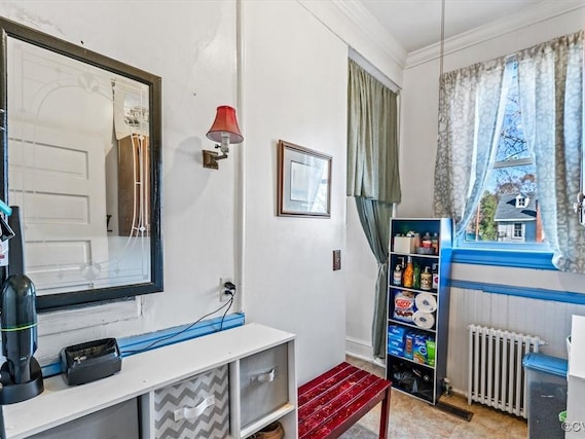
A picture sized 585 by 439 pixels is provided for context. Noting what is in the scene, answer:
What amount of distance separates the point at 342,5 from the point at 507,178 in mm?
1853

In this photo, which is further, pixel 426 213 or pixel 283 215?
pixel 426 213

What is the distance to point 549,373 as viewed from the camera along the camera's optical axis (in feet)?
6.19

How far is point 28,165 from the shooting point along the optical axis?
943 mm

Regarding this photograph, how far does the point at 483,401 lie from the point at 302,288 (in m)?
1.77

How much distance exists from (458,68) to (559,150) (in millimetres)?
1098

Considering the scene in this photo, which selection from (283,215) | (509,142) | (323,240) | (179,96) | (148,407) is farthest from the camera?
(509,142)

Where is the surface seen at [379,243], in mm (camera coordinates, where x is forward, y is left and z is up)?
(2841, -825, -223)

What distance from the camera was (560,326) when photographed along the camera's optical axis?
2.11 meters

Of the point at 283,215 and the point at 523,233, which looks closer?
the point at 283,215

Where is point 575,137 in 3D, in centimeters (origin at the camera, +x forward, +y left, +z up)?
(198, -188, 55)

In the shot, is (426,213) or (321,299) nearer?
(321,299)

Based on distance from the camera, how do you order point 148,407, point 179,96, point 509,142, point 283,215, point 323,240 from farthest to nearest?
point 509,142
point 323,240
point 283,215
point 179,96
point 148,407

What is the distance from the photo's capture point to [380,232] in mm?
2848

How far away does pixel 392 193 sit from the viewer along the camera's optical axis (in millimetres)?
2851

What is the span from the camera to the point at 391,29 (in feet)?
8.24

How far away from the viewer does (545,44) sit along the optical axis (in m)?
2.17

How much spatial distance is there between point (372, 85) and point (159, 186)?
2144 mm

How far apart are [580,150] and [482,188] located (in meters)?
0.62

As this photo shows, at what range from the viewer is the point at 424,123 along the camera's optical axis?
9.30ft

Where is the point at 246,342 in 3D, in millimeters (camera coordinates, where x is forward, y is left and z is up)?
(1263, 192, -513)

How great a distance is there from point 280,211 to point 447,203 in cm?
166

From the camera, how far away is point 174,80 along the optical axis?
1286 millimetres
